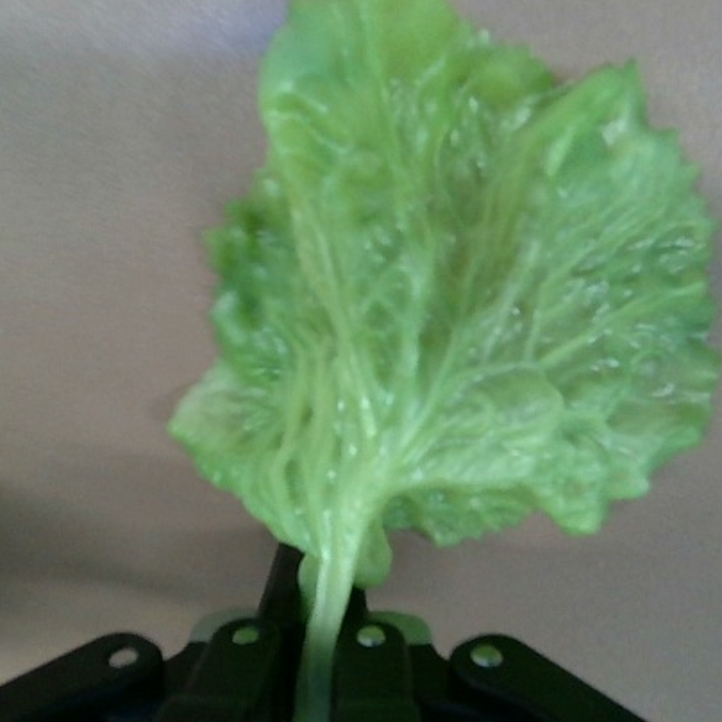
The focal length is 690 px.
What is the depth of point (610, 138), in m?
0.121
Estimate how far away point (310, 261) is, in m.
0.122
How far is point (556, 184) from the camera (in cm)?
12.0
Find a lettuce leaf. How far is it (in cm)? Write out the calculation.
Position in the image: (463, 310)
Edge pixels: (196, 462), (644, 107)
Span in pixels = sqrt((644 - 196)**2 + (462 - 107)**2) = 572 px
Actual span ~ 10.7 cm
Distance from the camera = focal length * actual span / span in pixels = 690 * 10.7 / 572 = 12.9 cm
